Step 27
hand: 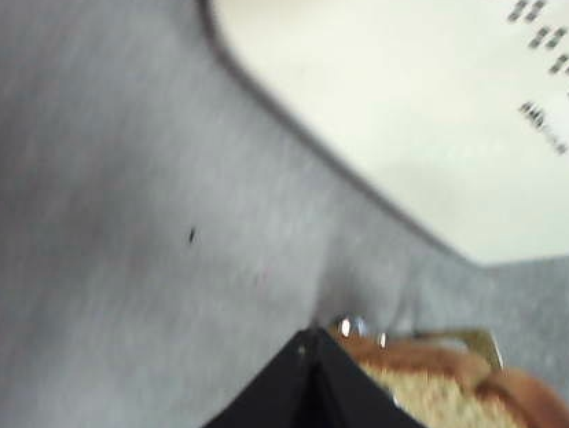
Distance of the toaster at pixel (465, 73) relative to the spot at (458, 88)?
0.3 in
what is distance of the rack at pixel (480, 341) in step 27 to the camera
12.0 in
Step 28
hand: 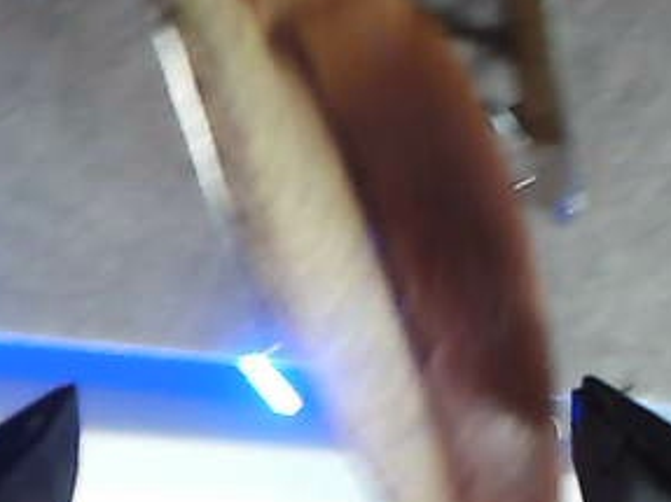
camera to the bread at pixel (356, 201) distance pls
5.5 in
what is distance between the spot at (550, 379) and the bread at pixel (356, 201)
1.6 in
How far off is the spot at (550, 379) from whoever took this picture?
6.2 in
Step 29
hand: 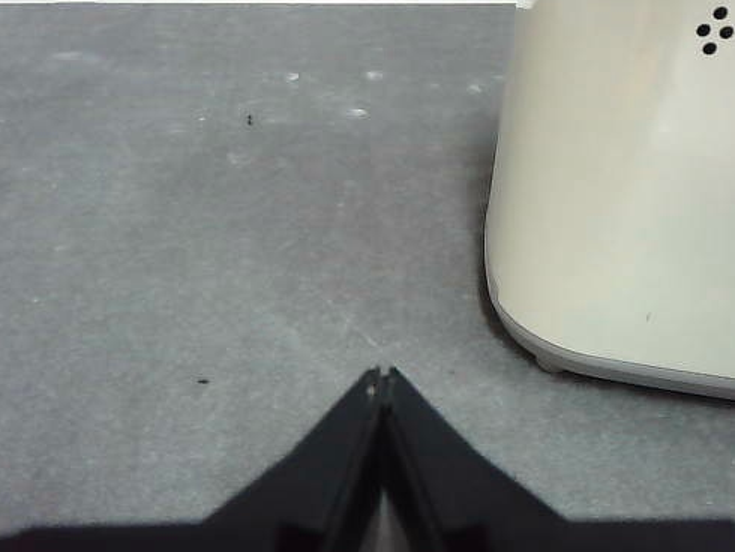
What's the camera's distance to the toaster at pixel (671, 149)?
7.8 in
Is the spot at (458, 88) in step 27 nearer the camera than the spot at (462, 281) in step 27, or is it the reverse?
the spot at (458, 88) in step 27
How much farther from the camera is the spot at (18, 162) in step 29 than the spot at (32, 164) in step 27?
6.8 in
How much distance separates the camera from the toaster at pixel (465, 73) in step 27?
9.5 in
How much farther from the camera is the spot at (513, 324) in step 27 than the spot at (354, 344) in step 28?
9.6 in
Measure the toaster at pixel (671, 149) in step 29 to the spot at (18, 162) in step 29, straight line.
14.6 in
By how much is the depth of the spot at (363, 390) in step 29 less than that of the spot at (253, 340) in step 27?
6.7 in
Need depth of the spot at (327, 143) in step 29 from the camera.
17.3 in
